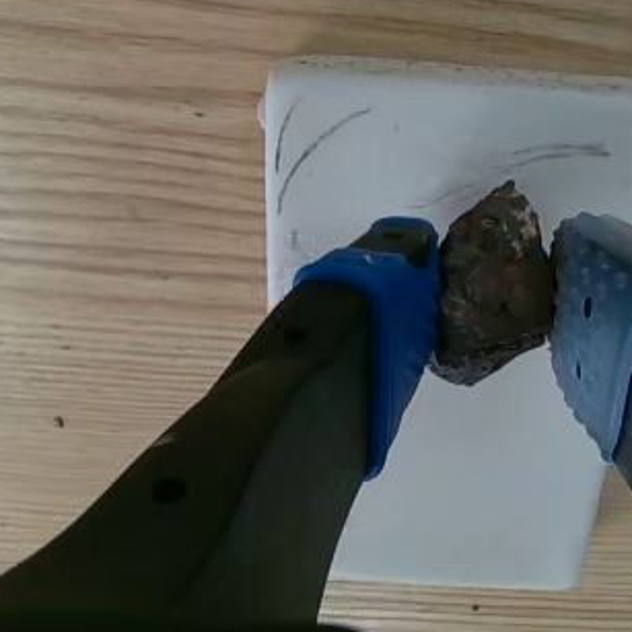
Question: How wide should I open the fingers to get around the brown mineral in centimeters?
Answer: 1.9

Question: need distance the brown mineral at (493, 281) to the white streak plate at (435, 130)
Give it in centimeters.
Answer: 2.9

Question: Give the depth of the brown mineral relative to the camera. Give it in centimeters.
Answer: 13.4

